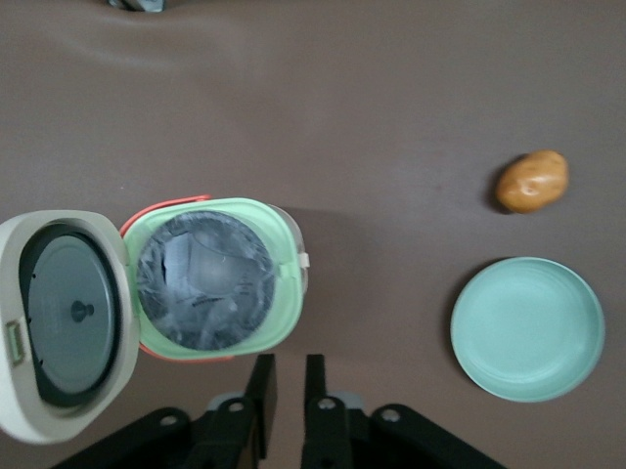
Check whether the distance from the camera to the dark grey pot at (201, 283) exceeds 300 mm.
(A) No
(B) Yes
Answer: (B) Yes
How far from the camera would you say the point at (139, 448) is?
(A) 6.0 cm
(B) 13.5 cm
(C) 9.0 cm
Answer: (C) 9.0 cm
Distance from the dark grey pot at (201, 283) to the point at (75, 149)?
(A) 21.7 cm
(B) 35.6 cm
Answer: (B) 35.6 cm
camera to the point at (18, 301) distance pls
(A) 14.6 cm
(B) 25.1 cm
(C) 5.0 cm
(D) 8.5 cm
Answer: (B) 25.1 cm
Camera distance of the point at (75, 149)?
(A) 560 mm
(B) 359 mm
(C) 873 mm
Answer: (A) 560 mm
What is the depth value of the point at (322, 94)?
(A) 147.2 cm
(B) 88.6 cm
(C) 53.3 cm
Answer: (C) 53.3 cm
